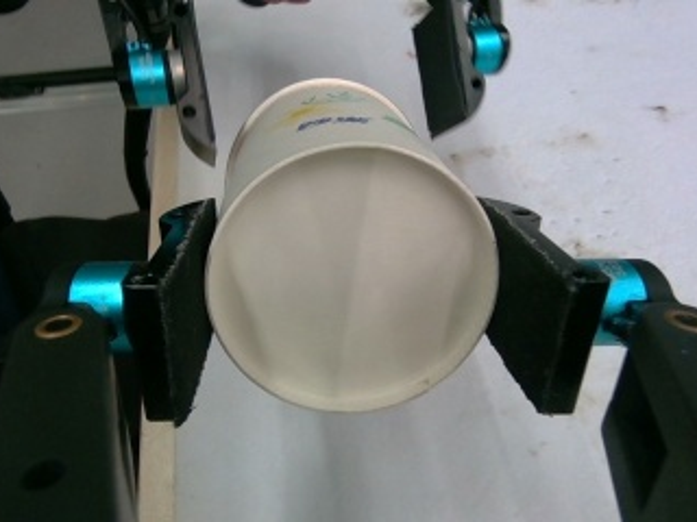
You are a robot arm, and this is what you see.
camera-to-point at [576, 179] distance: 23.7 cm
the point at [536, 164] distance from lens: 24.2 cm
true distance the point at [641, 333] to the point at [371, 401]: 4.7 cm
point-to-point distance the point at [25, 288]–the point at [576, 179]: 33.6 cm
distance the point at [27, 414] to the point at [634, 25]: 38.2 cm
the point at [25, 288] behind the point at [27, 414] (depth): 24.8 cm
